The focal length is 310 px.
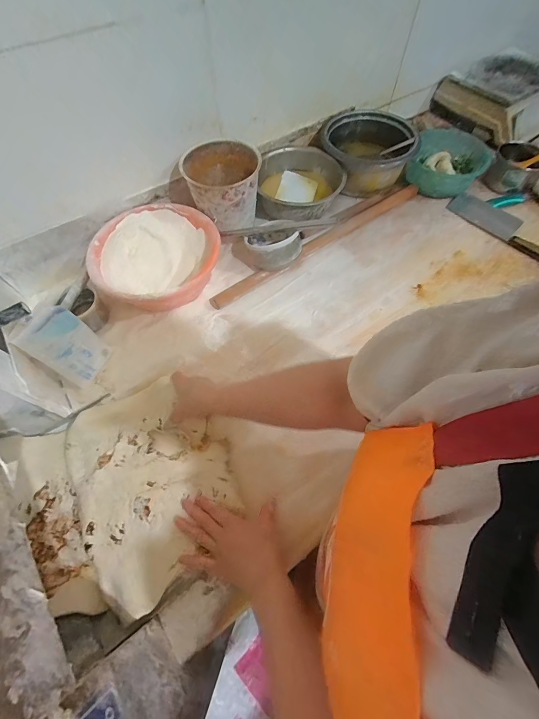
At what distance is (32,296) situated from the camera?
28.84 inches

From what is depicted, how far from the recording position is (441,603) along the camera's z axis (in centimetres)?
19.1

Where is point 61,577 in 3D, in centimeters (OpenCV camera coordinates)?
(-29.8, 31.2, 44.0)

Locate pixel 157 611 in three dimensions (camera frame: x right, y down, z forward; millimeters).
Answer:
(-164, 369, 450)

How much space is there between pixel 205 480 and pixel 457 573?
40.9 cm

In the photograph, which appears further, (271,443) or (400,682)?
(271,443)

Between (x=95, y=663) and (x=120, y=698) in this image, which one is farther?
(x=95, y=663)

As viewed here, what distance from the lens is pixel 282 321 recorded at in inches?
28.11

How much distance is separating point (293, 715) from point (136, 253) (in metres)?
0.800

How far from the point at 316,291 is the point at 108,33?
57.3cm

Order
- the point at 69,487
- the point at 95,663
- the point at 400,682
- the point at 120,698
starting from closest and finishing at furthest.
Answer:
the point at 400,682
the point at 120,698
the point at 95,663
the point at 69,487

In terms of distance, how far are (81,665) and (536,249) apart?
113.3 centimetres

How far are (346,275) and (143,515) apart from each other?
0.658 m

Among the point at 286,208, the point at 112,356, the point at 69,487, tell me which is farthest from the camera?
the point at 286,208

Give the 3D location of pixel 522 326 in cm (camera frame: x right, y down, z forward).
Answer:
(17.2, -2.2, 20.8)

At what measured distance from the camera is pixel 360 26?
2.387ft

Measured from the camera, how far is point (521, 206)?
805mm

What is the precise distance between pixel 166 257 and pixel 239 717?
1170mm

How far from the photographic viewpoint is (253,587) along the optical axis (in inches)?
15.86

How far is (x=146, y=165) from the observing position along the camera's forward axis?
0.684m

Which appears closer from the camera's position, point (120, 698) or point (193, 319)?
point (120, 698)

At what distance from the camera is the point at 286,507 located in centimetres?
51.7

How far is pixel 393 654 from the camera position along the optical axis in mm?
206
